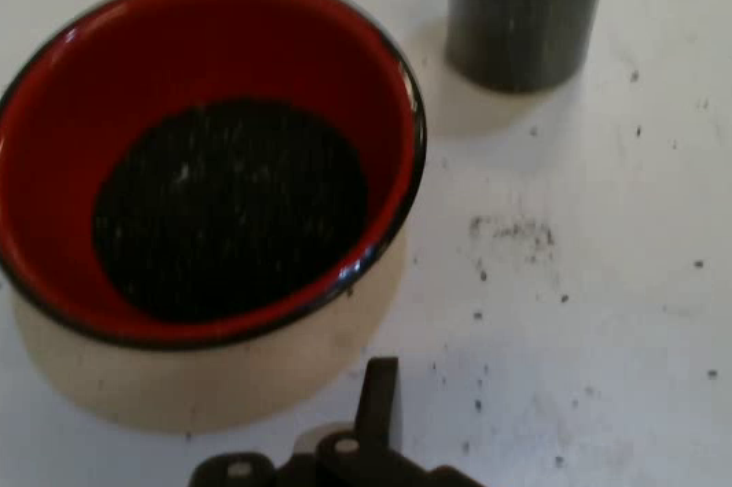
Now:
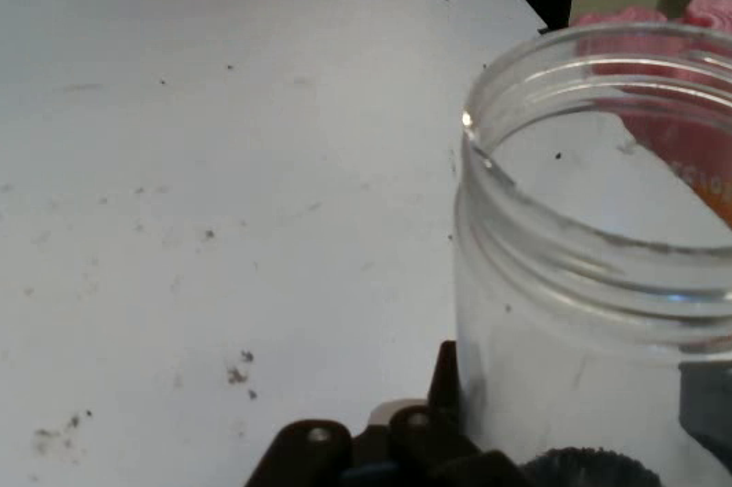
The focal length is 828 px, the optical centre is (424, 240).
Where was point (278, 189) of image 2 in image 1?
out of view
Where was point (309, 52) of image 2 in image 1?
out of view
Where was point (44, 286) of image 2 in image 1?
out of view
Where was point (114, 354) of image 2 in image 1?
out of view
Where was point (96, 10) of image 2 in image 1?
out of view
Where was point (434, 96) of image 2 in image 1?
out of view
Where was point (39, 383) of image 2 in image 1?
out of view
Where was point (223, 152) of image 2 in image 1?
out of view
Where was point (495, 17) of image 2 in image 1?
out of view
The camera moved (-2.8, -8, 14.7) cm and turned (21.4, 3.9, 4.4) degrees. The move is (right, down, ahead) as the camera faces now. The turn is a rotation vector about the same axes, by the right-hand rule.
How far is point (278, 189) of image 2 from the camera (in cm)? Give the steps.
In image 1: out of view, so can't triangulate
Depth ≈ 43.7 cm
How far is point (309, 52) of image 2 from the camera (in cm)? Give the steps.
In image 1: out of view, so can't triangulate
Depth ≈ 54.2 cm
